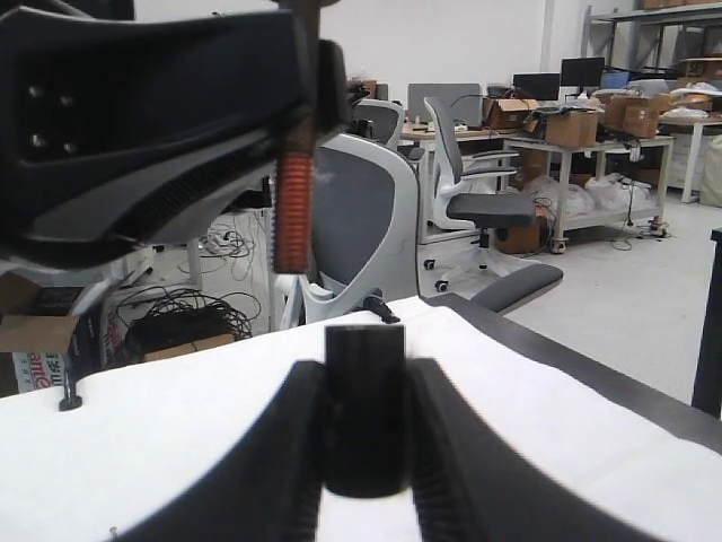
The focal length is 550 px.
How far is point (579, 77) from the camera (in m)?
5.50
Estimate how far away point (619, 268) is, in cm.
311.8
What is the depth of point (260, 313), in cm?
246.4
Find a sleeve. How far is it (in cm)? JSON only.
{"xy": [363, 344], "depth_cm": 10.8}
